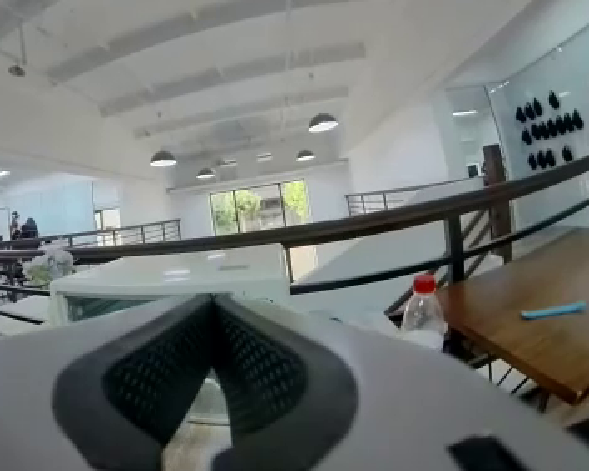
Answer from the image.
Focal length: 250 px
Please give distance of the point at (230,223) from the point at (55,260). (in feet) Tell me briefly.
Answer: About 18.4 ft.
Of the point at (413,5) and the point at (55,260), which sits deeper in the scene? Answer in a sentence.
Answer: The point at (413,5) is further away.
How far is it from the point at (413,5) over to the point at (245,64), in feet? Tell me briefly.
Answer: approx 9.5 ft
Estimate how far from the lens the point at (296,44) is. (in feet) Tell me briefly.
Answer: About 11.4 ft.
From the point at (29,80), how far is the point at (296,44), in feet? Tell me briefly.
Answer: Roughly 14.9 ft.
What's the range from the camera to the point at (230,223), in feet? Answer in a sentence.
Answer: The depth is 20.0 ft.
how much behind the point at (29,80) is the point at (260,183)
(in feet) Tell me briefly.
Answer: About 13.6 ft further away.
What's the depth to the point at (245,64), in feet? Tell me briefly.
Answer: Around 12.5 ft.
